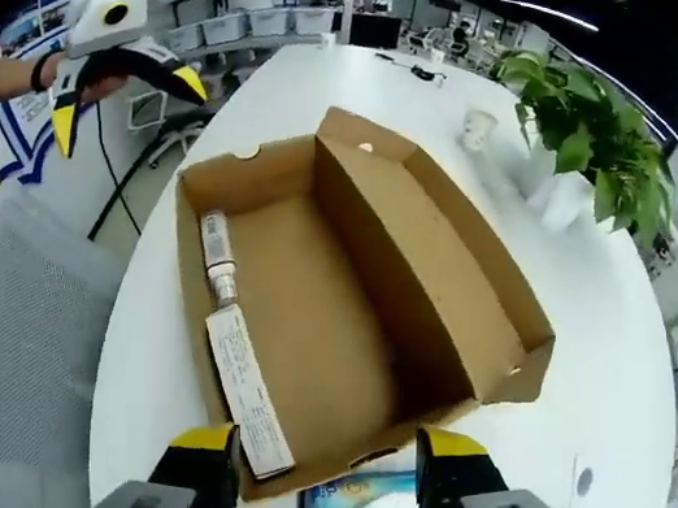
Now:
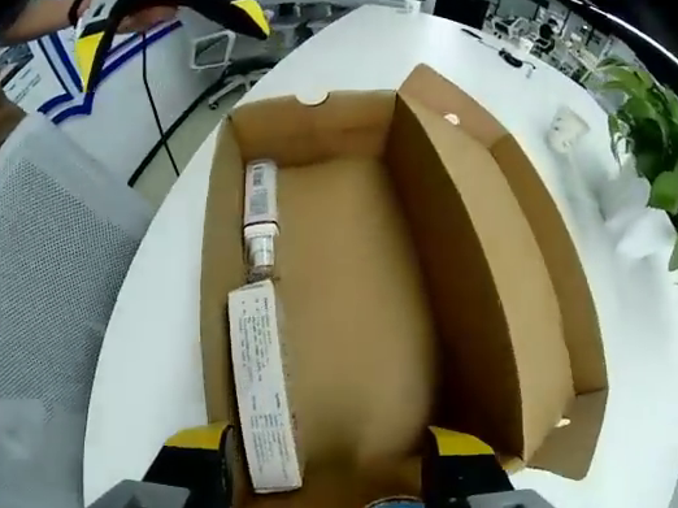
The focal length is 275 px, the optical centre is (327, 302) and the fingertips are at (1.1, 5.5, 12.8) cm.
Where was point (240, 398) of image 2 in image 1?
[230, 399]
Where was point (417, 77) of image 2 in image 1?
[331, 119]
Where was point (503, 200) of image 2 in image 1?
[420, 207]
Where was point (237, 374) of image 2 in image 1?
[223, 381]
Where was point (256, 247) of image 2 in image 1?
[220, 284]
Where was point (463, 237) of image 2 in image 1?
[386, 247]
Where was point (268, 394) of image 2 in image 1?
[251, 391]
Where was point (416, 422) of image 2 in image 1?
[382, 399]
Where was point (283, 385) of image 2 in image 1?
[262, 381]
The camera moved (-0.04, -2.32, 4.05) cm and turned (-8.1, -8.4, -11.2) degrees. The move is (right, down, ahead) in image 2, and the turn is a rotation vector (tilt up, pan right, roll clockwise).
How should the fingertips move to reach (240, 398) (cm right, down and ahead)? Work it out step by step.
In image 1: (230, 399)
Lens distortion: small
Without the rotation = (230, 399) rotated by (8.1, 8.4, 11.2) degrees = (264, 339)
Parallax in y = 339 - 398 = -59 px
Pixels from centre = 339 - 302 = 37 px
Depth = (focal length * move down - pixels from centre * move ahead) / parallax = (275 * (-2.32) - 37 * 4.05) / (-59) = (-638 - 149.85) / (-59) = -787.85 / (-59) = 13.4 cm
Right of the camera: about -4.5 cm
Down from the camera: about 5.1 cm
From the fingertips = (right, down, depth) - fingertips = (-4.5, 5.1, 13.4) - (1.1, 5.5, 12.8) = (-5.6, -0.4, 0.6) cm
Between the fingers? no
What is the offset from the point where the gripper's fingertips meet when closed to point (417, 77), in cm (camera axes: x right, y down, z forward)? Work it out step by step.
In image 1: (331, 119)
Lens distortion: too large to triangulate
Depth by eye: about 17.0 cm
Right of the camera: about 7.9 cm
Down from the camera: about -19.7 cm
From the fingertips = (right, down, depth) - fingertips = (7.9, -19.7, 17.0) - (1.1, 5.5, 12.8) = (6.8, -25.2, 4.2) cm
Between the fingers? no
